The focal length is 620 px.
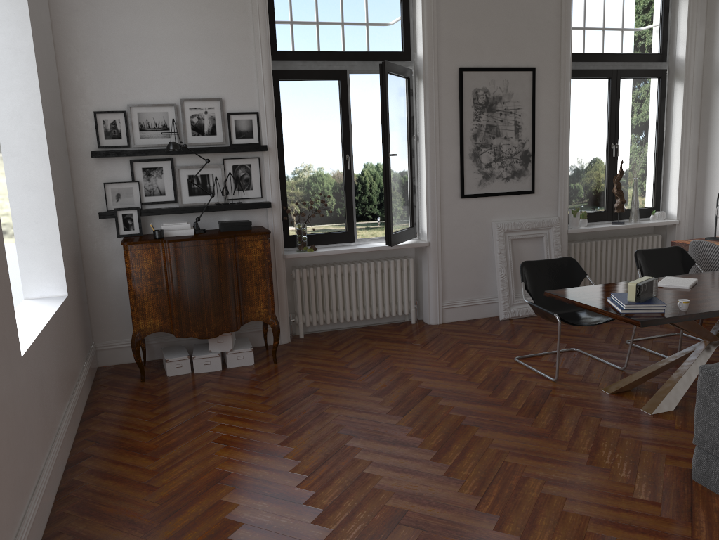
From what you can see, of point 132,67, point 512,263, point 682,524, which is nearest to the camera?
point 682,524

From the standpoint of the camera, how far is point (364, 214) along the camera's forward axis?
9.82 meters

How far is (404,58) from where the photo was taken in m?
6.43

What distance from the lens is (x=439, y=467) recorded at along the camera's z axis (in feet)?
11.9

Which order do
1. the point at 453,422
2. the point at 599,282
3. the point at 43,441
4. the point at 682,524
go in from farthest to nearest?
1. the point at 599,282
2. the point at 453,422
3. the point at 43,441
4. the point at 682,524

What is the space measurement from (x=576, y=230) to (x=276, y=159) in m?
3.48

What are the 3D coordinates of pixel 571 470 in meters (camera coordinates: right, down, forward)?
(1.21, 1.06, 3.53)

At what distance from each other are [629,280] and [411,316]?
278cm

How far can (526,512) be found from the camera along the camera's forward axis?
3131 mm

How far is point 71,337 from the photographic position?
4.63 metres

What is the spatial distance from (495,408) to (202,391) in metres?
2.32

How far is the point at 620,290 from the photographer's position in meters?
4.58

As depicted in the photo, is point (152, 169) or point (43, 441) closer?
point (43, 441)

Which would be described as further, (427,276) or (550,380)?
(427,276)

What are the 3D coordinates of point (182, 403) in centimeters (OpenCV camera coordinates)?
(-137, 92, 480)

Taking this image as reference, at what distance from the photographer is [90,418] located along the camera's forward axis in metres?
4.60

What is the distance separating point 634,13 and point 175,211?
18.5 feet

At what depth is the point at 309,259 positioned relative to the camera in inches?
261

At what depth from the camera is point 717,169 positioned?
23.6 ft

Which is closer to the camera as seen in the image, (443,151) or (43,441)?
(43,441)

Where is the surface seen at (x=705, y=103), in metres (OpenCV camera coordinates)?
(4.03, -2.09, 7.26)

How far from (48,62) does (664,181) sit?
6793 millimetres

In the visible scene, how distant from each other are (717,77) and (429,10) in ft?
11.6
